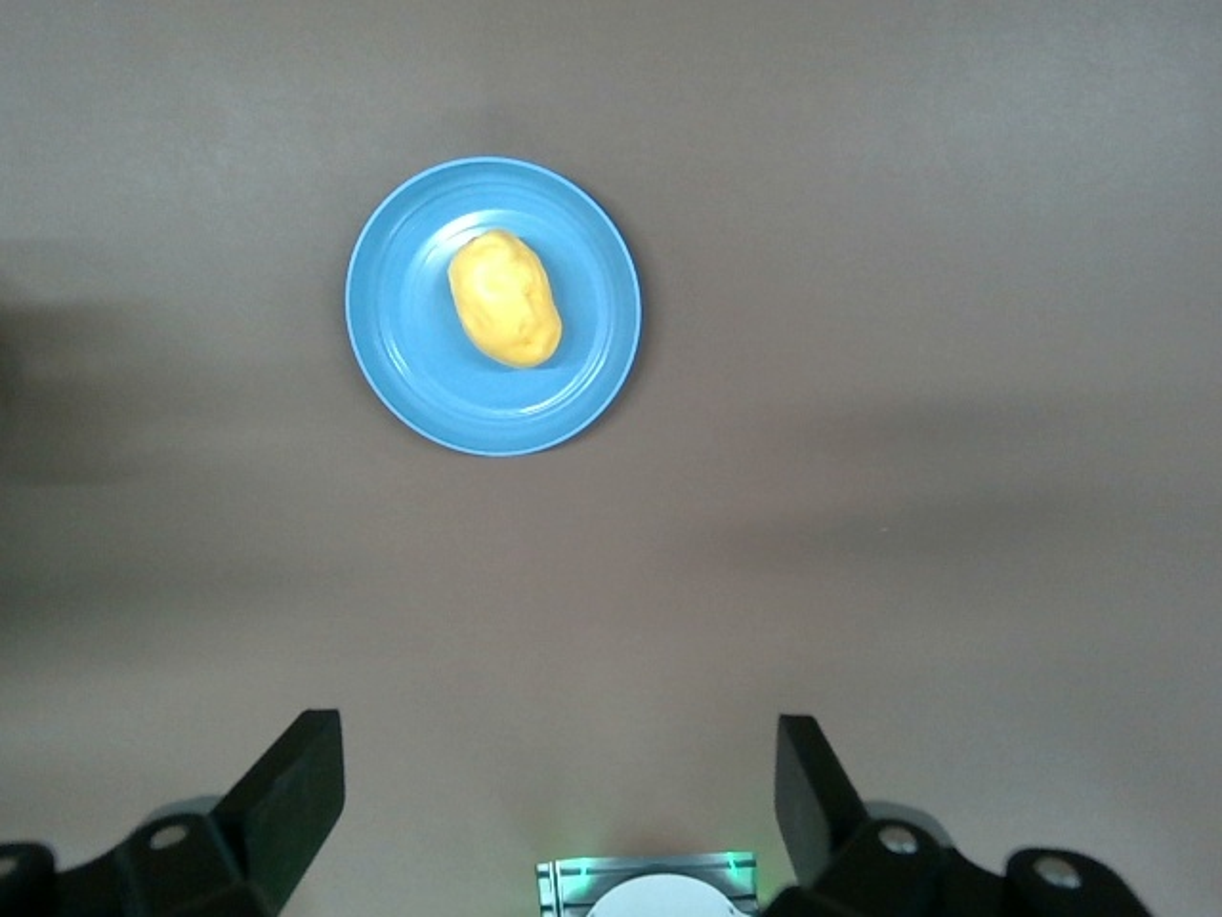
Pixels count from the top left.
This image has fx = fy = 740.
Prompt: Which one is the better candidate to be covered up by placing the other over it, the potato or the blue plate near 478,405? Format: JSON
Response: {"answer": "the potato"}

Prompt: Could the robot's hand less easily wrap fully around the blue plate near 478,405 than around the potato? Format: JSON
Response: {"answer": "yes"}

